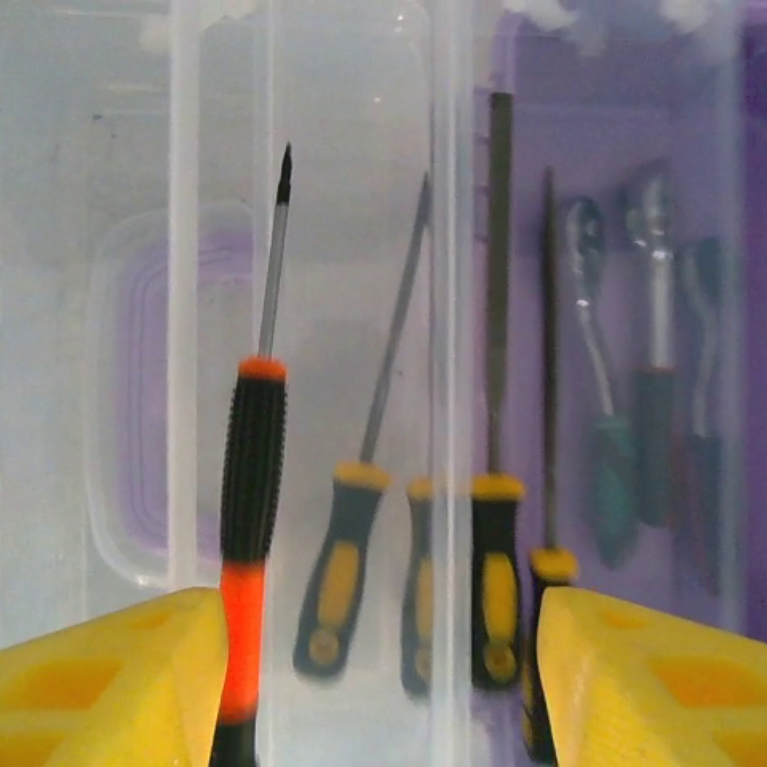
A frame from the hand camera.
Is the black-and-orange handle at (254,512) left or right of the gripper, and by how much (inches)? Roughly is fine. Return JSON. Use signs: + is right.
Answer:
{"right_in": -1}
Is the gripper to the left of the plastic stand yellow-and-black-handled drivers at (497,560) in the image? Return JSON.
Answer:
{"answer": true}
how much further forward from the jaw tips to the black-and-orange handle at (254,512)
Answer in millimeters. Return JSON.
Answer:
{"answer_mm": 44}
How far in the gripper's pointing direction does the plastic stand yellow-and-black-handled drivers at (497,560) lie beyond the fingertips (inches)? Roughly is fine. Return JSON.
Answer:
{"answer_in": 3}
